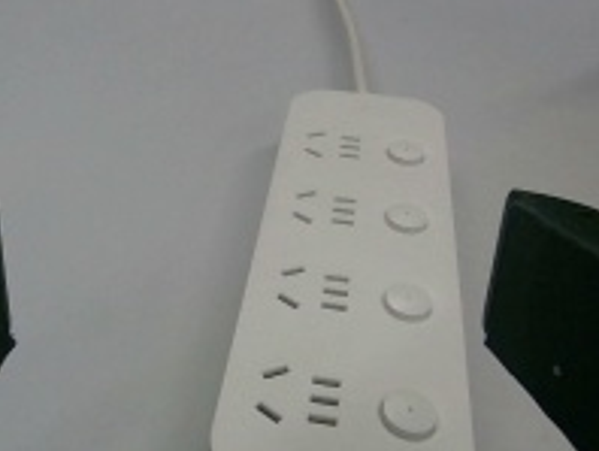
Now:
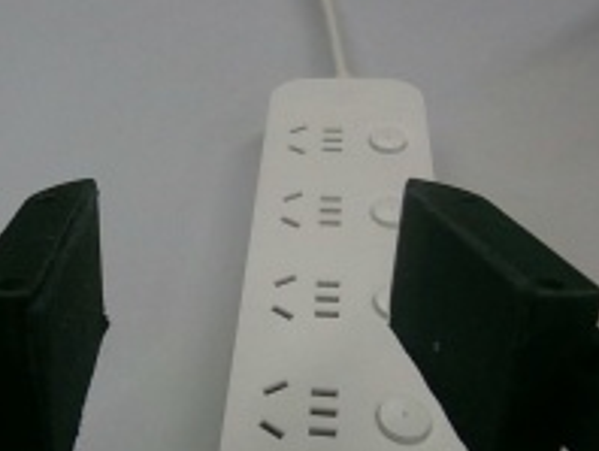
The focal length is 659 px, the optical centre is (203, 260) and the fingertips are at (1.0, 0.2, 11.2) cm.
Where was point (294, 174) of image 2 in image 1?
[309, 174]
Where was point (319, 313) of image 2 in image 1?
[326, 305]
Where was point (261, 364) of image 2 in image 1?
[262, 348]
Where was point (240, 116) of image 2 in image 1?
[256, 125]
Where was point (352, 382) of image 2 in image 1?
[356, 374]
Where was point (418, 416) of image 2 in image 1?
[424, 413]
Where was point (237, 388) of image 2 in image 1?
[235, 369]
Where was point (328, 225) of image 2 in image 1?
[340, 224]
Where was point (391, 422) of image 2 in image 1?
[395, 416]
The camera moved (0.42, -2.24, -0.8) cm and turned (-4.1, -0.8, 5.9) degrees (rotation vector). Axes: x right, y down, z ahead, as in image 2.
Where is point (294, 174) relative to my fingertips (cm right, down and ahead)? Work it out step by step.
Match in image 1: (309, 174)
Lens distortion: small
Corrected for the turn = (309, 174) rotated by (4.1, 0.8, -5.9) degrees = (308, 114)
Disparity in y = 114 - 174 = -60 px
Pixels from centre = 114 - 260 = -146 px
Depth = (focal length * move down - pixels from centre * move ahead) / disparity = (659 * (-2.24) - (-146) * (-0.8)) / (-60) = (-1476.16 - 116.8) / (-60) = -1592.96 / (-60) = 26.5 cm
Right of the camera = (x - centre x) * depth / focal length = (294 - 203) * 26.5 / 659 = 3.7 cm
Down from the camera = (y - centre y) * depth / focal length = (174 - 260) * 26.5 / 659 = -3.5 cm
Offset = (right, down, depth) - fingertips = (3.7, -3.5, 26.5) - (1.0, 0.2, 11.2) = (2.7, -3.7, 15.3) cm
Between the fingers? no
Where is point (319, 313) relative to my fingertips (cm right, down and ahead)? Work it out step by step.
Match in image 1: (326, 305)
Lens distortion: small
Corrected for the turn = (326, 305) rotated by (4.1, 0.8, -5.9) degrees = (337, 245)
Disparity in y = 245 - 313 = -68 px
Pixels from centre = 245 - 260 = -15 px
Depth = (focal length * move down - pixels from centre * move ahead) / disparity = (659 * (-2.24) - (-15) * (-0.8)) / (-68) = (-1476.16 - 12) / (-68) = -1488.16 / (-68) = 21.9 cm
Right of the camera = (x - centre x) * depth / focal length = (319 - 203) * 21.9 / 659 = 3.9 cm
Down from the camera = (y - centre y) * depth / focal length = (313 - 260) * 21.9 / 659 = 1.8 cm
Offset = (right, down, depth) - fingertips = (3.9, 1.8, 21.9) - (1.0, 0.2, 11.2) = (2.9, 1.6, 10.7) cm
Between the fingers? no
